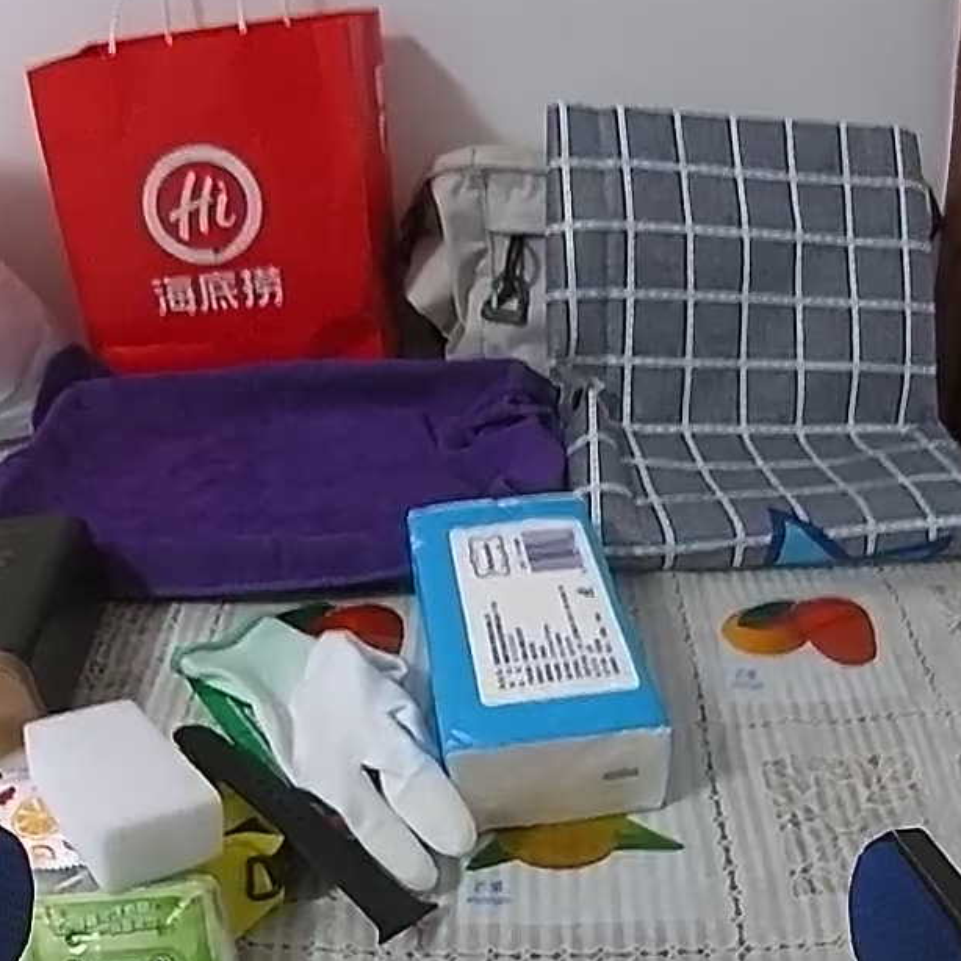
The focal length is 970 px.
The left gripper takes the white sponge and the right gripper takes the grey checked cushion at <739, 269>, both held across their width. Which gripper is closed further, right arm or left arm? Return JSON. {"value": "left arm"}
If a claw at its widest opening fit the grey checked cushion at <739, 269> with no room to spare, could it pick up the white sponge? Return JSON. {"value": "yes"}
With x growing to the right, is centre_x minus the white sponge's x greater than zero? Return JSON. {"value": "yes"}
